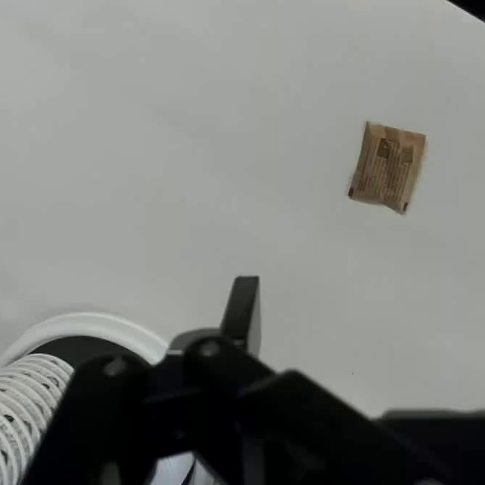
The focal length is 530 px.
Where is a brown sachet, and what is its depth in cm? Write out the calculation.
Pixel: (388, 168)
Edge pixels: (377, 204), (398, 128)
Span in pixels = sqrt((398 - 377)^2 + (204 - 128)^2) = 79 px
True span: about 6.2 cm
Distance from the camera = focal length * true span / span in pixels = 530 * 6.2 / 79 = 41.6 cm
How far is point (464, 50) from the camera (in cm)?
39.8
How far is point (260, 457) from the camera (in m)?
0.10
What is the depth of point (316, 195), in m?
0.44
